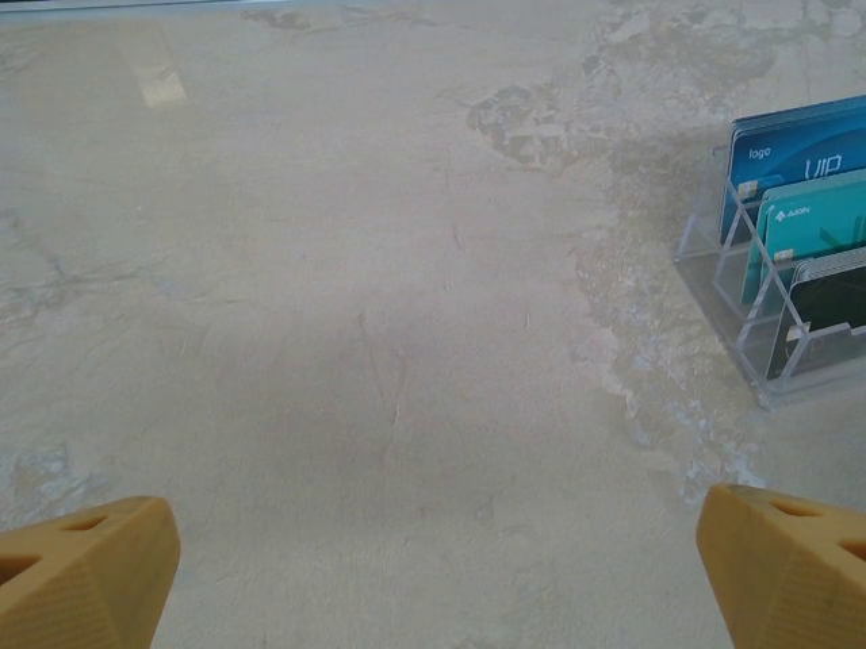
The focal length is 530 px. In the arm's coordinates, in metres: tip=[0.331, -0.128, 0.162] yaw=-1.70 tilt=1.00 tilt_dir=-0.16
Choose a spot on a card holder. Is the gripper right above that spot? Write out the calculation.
Card holder: pixel (826, 361)
Where the gripper would land: (415, 585)
Gap right in the image ≈ 0.196 m
Gap up in the image ≈ 0.095 m
Image right, in the arm's axes = (cos(yaw), sin(yaw)) = (cos(-1.70), sin(-1.70)) = (-0.129, -0.992)
Image up, in the arm's axes = (-sin(yaw), cos(yaw)) = (0.992, -0.129)
Move = gap right · image right + gap up · image up = 0.196 · (-0.129, -0.992) + 0.095 · (0.992, -0.129) = (0.069, -0.207) m
New position = tip + move = (0.331, -0.128) + (0.069, -0.207) = (0.400, -0.335) m
Distance to move = √(0.069² + (-0.207)²) = 0.218 m
Lined up (within 0.02 m)? 0.218 ≥ 0.02, so no
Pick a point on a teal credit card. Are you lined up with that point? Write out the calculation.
Teal credit card: pixel (813, 217)
Where the gripper would land: (415, 585)
Gap right in the image ≈ 0.186 m
Gap up in the image ≈ 0.152 m
Image right, in the arm's axes = (cos(yaw), sin(yaw)) = (cos(-1.70), sin(-1.70)) = (-0.129, -0.992)
Image up, in the arm's axes = (-sin(yaw), cos(yaw)) = (0.992, -0.129)
Move = gap right · image right + gap up · image up = 0.186 · (-0.129, -0.992) + 0.152 · (0.992, -0.129) = (0.127, -0.204) m
New position = tip + move = (0.331, -0.128) + (0.127, -0.204) = (0.458, -0.332) m
Distance to move = √(0.127² + (-0.204)²) = 0.240 m
Lined up (within 0.02 m)? 0.240 ≥ 0.02, so no
